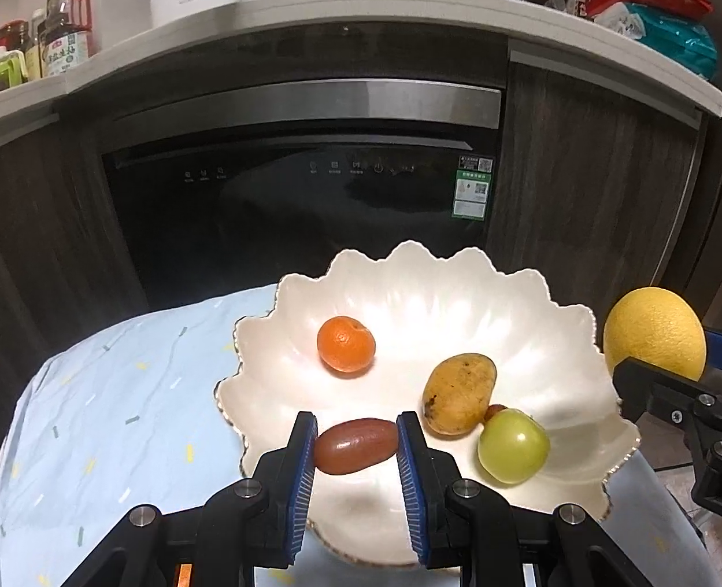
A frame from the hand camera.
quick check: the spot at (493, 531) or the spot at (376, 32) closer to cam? The spot at (493, 531).
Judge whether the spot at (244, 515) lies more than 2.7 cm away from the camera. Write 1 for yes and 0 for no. 1
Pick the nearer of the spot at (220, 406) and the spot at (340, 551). The spot at (340, 551).
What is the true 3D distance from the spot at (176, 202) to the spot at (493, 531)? 55.7 cm.
